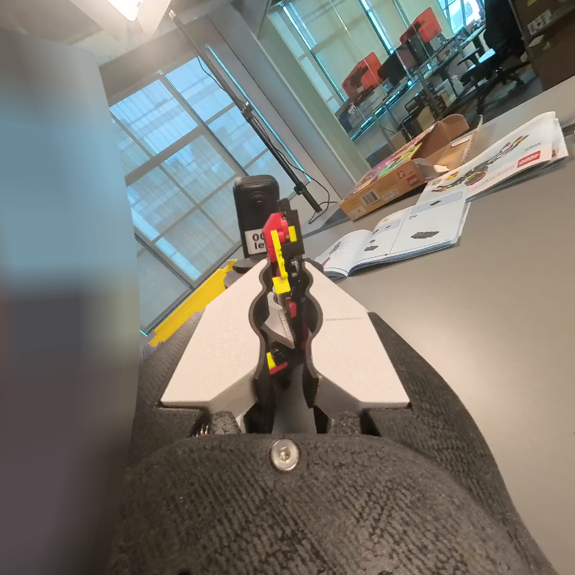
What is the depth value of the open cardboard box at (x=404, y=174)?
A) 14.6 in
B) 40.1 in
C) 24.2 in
A

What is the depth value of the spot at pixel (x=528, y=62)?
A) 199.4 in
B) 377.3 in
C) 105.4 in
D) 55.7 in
C

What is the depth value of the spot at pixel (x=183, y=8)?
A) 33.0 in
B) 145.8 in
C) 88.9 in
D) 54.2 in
C

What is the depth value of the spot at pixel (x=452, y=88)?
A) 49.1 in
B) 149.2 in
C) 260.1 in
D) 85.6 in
B

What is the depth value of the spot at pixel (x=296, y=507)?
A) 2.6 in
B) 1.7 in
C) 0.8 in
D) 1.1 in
B

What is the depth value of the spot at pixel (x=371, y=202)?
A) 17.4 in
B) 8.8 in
A

